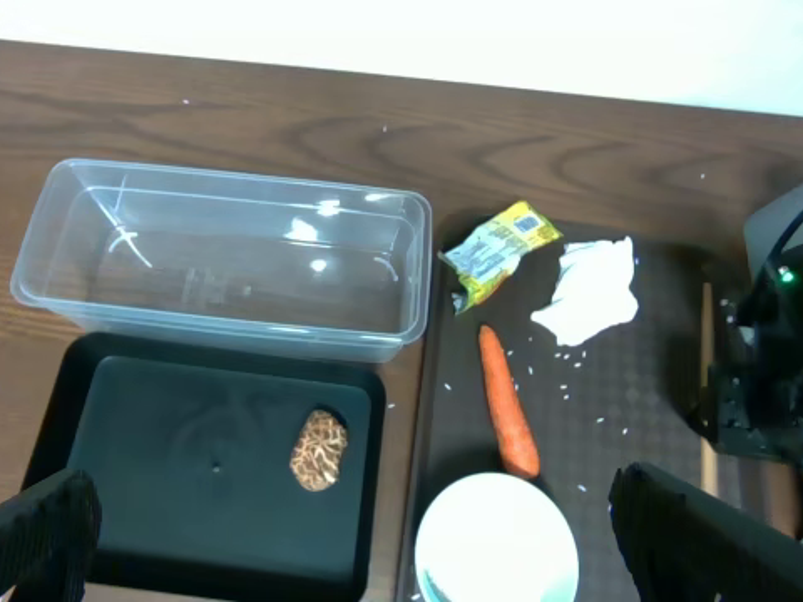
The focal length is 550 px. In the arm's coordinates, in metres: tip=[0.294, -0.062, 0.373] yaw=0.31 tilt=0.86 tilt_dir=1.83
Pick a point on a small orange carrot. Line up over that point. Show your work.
Small orange carrot: at (517, 448)
Where the gripper would land: (325, 522)
Offset right in the picture ~ 0.156 m
Offset up in the picture ~ 0.057 m
Picture right, in the arm's axes = (cos(yaw), sin(yaw)) = (cos(0.31), sin(0.31)) = (0.952, 0.305)
Picture up, in the arm's axes = (-sin(yaw), cos(yaw)) = (-0.305, 0.952)
Move = offset right * picture right + offset up * picture up = 0.156 * (0.952, 0.305) + 0.057 * (-0.305, 0.952) = (0.131, 0.102) m
Goal = tip + move = (0.294, -0.062) + (0.131, 0.102) = (0.425, 0.040) m
Distance to move = sqrt(0.131**2 + 0.102**2) = 0.166 m
Lined up before the move (within 0.02 m)? 0.166 >= 0.02, so no
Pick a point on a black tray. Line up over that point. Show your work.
Black tray: at (173, 418)
Where the gripper would land: (325, 522)
Offset right in the picture ~ -0.133 m
Offset up in the picture ~ 0.082 m
Picture right, in the arm's axes = (cos(yaw), sin(yaw)) = (cos(0.31), sin(0.31)) = (0.952, 0.305)
Picture up, in the arm's axes = (-sin(yaw), cos(yaw)) = (-0.305, 0.952)
Move = offset right * picture right + offset up * picture up = -0.133 * (0.952, 0.305) + 0.082 * (-0.305, 0.952) = (-0.152, 0.037) m
Goal = tip + move = (0.294, -0.062) + (-0.152, 0.037) = (0.142, -0.025) m
Distance to move = sqrt((-0.152)**2 + 0.037**2) = 0.156 m
Lined up before the move (within 0.02 m)? 0.156 >= 0.02, so no
